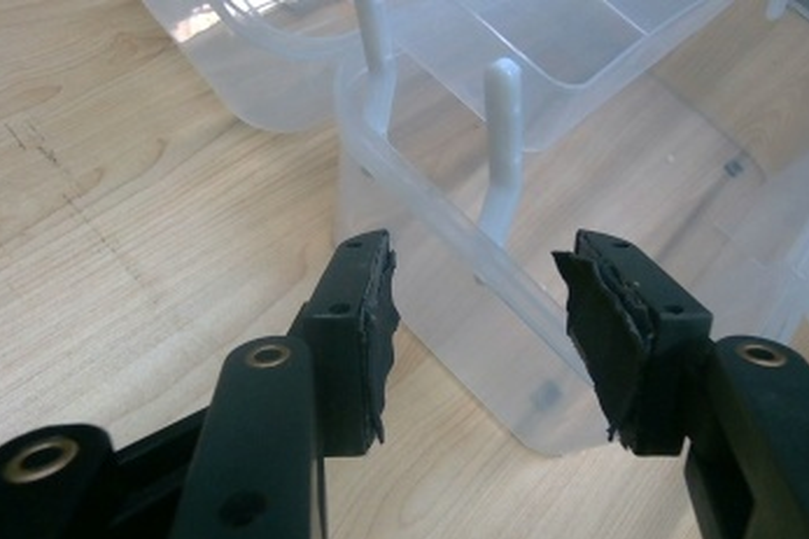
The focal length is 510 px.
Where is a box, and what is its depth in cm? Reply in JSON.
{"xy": [605, 211], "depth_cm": 32.8}
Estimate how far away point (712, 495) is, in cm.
7.0
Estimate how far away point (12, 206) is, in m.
0.23
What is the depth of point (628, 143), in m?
0.36
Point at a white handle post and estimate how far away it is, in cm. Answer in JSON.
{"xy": [504, 150], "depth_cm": 15.2}
